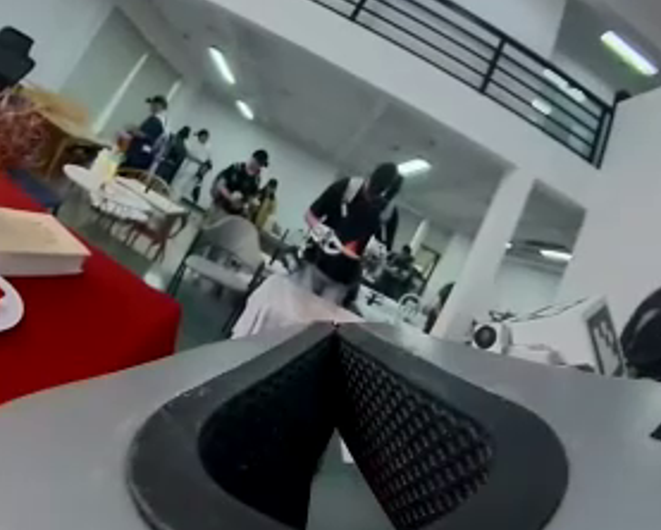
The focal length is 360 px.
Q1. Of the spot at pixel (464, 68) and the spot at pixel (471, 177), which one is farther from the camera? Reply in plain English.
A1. That's the spot at pixel (471, 177).

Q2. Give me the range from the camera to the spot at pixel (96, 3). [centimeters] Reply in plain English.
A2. 323 cm.

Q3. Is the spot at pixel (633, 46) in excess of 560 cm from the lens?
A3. nope

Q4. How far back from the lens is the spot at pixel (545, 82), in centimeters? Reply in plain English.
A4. Depth: 312 cm.

